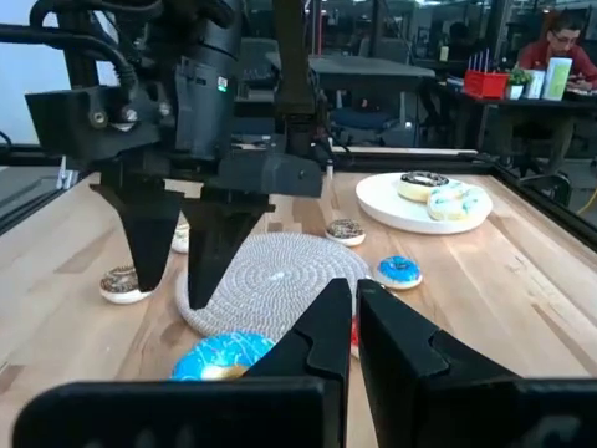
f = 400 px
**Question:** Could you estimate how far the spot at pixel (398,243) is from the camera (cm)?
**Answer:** 49.2 centimeters.

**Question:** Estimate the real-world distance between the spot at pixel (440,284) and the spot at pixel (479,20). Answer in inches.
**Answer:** 142.5 inches.

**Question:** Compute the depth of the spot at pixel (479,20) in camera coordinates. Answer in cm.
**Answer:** 327.3 centimeters.

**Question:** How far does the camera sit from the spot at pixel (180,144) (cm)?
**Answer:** 22.6 centimeters.

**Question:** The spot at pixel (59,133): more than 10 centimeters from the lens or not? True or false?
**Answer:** True.

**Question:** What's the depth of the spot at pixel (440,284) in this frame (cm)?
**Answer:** 41.4 centimeters.

